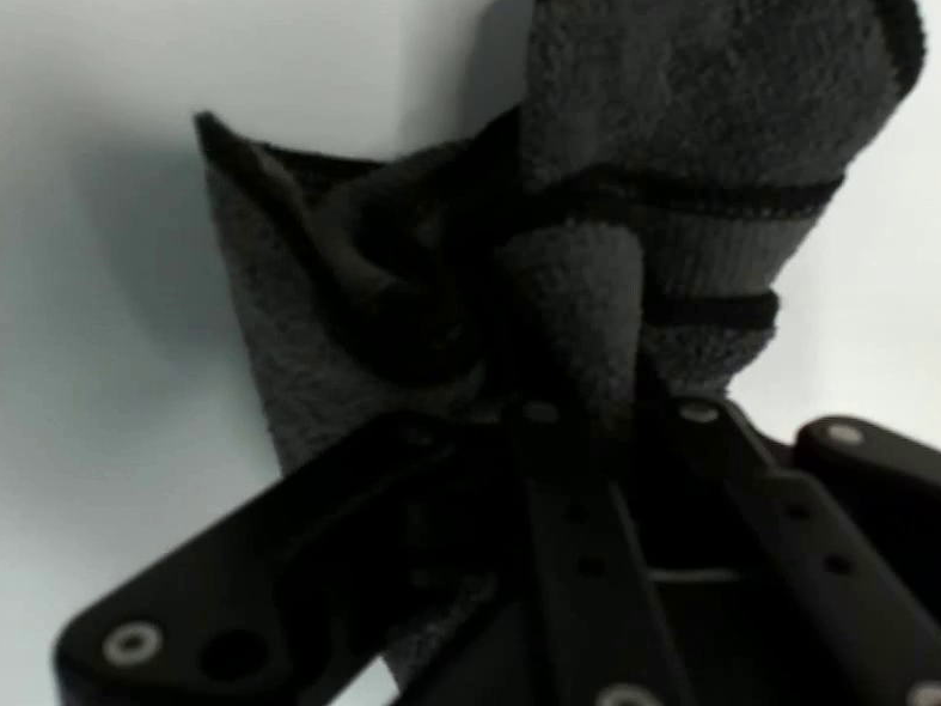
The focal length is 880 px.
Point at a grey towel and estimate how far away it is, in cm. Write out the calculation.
Location: (549, 259)
Endpoints: (251, 357), (919, 23)
Size in pixels = sqrt((919 - 251)**2 + (357 - 23)**2) = 747 px
Physical size ~ 12.0 cm
Distance from the camera = focal length * physical size / size in pixels = 880 * 12.0 / 747 = 14.1 cm
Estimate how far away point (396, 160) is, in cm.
16.7
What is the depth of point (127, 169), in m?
0.168
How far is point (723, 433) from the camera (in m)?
0.123
